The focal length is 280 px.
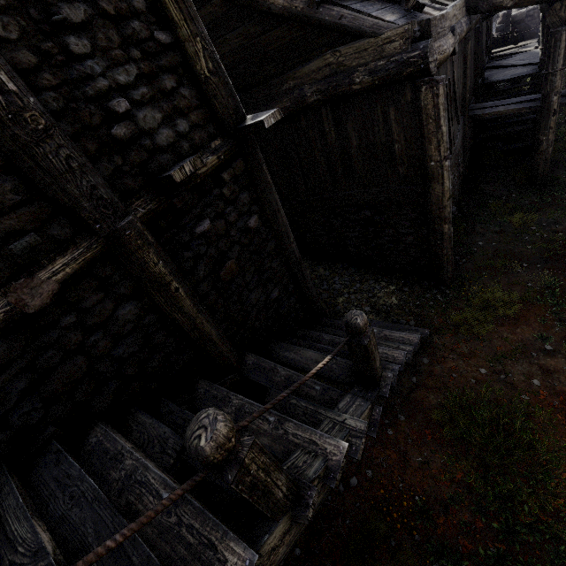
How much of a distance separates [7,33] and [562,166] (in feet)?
45.7

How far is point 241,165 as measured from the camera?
171 inches

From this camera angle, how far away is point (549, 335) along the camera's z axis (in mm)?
5734

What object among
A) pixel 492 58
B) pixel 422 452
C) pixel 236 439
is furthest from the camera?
pixel 492 58

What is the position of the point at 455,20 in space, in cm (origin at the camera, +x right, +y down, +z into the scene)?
(413, -629, 679)

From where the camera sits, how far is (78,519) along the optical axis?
202cm

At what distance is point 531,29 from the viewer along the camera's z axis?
1478 cm

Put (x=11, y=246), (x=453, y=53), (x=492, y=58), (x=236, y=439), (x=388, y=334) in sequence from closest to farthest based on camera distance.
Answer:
(x=236, y=439)
(x=11, y=246)
(x=388, y=334)
(x=453, y=53)
(x=492, y=58)

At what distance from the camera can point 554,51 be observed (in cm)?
741

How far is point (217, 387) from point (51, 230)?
2542 millimetres

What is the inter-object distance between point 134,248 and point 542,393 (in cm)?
691

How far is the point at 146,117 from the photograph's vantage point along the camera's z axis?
3.24 meters

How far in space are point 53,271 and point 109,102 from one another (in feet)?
5.87

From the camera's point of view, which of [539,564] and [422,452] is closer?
[539,564]

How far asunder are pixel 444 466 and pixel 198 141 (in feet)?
20.8

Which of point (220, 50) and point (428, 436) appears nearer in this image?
point (428, 436)

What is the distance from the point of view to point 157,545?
76.2 inches

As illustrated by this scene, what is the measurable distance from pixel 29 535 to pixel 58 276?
192 centimetres

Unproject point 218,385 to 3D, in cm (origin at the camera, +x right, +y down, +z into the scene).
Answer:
(-94, 150, 417)

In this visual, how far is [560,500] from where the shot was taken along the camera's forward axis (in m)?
3.99

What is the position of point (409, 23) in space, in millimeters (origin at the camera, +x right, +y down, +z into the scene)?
(2198, -4496, 4902)

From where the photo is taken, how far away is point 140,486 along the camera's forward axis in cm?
228
